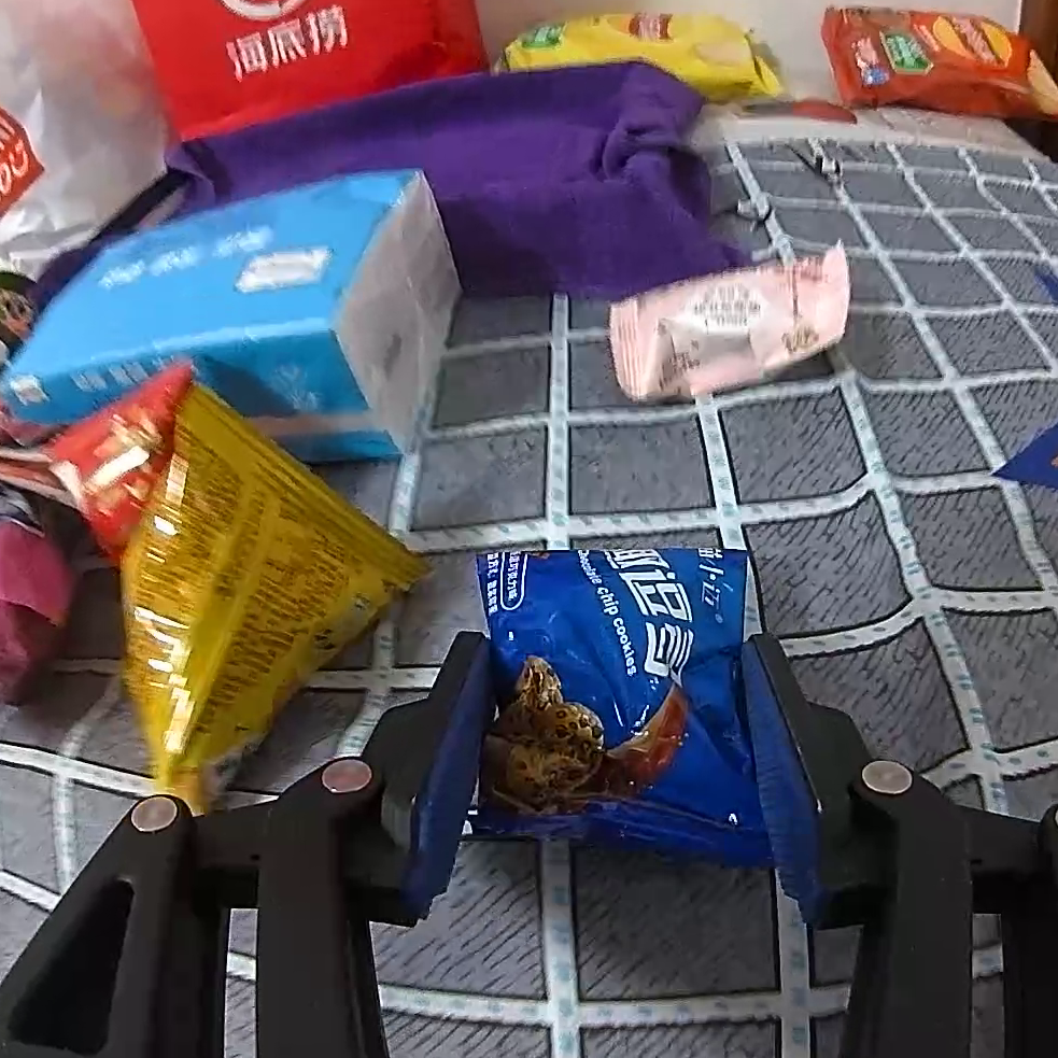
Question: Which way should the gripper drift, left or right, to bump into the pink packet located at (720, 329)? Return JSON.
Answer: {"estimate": "right"}

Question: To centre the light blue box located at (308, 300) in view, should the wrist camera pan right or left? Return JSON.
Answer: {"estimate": "left"}

